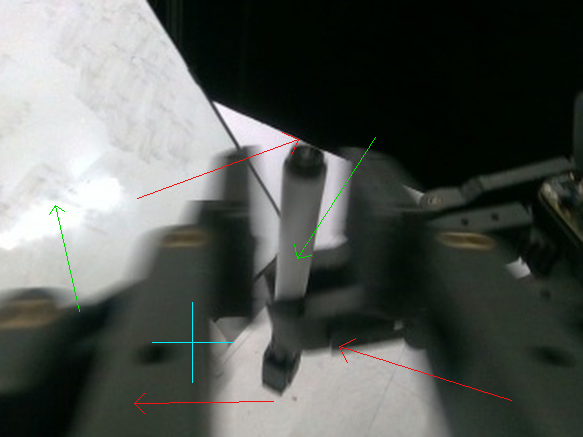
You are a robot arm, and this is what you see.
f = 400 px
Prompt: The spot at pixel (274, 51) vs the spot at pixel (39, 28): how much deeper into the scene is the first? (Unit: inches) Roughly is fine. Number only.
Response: 37

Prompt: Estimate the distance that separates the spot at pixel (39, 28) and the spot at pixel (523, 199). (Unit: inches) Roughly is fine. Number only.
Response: 10

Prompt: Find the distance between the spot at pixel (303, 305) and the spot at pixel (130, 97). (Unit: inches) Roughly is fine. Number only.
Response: 7

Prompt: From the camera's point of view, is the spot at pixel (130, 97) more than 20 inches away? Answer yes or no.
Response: No.

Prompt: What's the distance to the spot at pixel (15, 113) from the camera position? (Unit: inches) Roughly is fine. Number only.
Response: 7

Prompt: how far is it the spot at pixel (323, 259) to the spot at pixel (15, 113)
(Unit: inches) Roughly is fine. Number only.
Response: 7

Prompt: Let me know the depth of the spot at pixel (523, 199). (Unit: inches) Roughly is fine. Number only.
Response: 6

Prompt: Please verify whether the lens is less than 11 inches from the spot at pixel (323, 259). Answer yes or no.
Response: Yes.

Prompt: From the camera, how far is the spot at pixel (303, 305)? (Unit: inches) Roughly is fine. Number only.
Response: 5

